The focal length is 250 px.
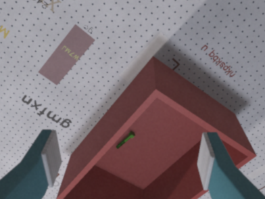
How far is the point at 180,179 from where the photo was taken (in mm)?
332

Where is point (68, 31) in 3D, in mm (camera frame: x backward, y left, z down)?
(-266, 68, -72)

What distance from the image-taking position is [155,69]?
25.3 cm

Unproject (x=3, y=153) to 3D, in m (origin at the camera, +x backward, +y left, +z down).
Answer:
(-0.368, 0.184, 0.076)

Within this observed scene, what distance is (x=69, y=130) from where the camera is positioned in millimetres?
341

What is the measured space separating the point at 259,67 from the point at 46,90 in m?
0.249

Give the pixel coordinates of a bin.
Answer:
(154, 152)

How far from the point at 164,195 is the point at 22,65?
0.243 m

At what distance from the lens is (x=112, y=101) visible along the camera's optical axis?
312mm

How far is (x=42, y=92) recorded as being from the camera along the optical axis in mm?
309

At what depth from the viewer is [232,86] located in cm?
29.5

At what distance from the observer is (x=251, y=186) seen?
95 millimetres

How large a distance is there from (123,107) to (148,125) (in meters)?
0.069

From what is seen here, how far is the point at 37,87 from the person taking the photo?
306 millimetres

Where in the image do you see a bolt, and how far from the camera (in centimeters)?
(130, 136), 32.8 centimeters
